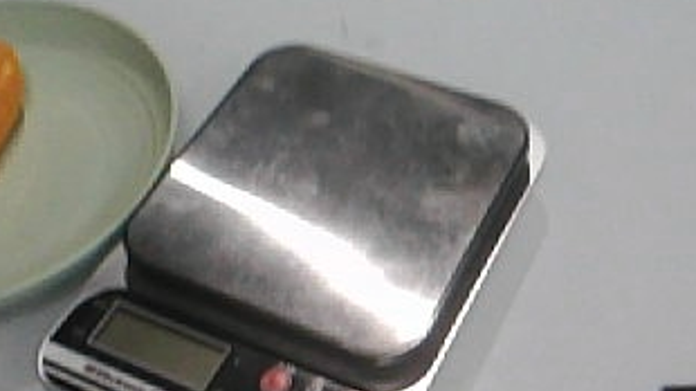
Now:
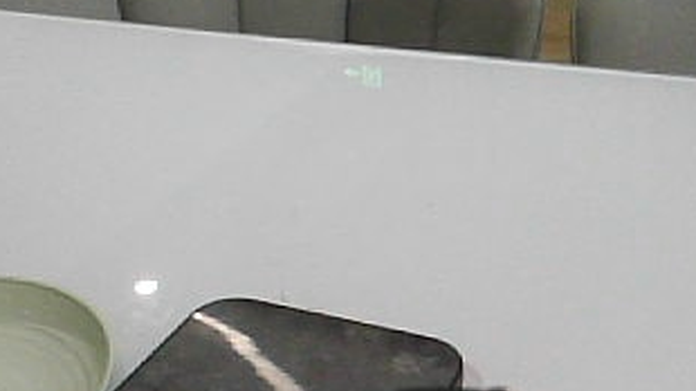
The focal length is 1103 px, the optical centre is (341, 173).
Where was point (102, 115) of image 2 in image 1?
out of view
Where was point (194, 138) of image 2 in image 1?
out of view
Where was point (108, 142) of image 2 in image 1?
out of view
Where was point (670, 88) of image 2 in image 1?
out of view
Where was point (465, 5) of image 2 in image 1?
out of view
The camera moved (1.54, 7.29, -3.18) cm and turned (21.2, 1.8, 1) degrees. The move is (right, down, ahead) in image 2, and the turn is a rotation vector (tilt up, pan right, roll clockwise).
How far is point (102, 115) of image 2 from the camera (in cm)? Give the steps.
In image 1: out of view, so can't triangulate
Depth by eye ≈ 86.8 cm
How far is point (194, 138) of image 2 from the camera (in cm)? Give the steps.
In image 1: out of view, so can't triangulate
Depth by eye ≈ 81.8 cm
